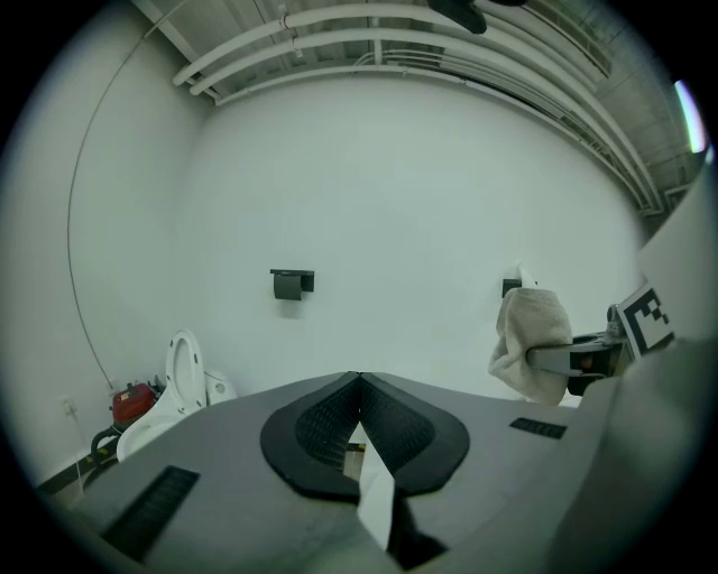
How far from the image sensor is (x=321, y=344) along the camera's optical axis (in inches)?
32.65

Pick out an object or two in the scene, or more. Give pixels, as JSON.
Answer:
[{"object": "cloth", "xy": [530, 343]}]

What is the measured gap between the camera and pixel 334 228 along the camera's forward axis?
80.8 centimetres

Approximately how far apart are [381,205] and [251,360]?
3.686 ft

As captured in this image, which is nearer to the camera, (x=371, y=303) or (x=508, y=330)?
(x=508, y=330)

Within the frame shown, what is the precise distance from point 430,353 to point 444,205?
773 millimetres

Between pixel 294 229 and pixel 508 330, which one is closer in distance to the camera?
pixel 508 330

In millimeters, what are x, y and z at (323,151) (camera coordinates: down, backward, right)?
(-752, -796, -199)

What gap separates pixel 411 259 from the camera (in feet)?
2.60

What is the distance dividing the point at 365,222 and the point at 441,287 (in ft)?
1.63

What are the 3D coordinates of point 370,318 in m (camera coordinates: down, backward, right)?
(0.165, -0.815, 0.057)

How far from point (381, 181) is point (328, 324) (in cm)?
78.4

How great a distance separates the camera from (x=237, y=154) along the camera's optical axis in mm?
831

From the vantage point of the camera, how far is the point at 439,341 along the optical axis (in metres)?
0.80

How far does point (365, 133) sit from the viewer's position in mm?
778

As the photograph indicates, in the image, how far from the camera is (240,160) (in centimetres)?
83.0

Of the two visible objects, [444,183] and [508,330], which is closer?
[508,330]

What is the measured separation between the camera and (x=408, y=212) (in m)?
0.78
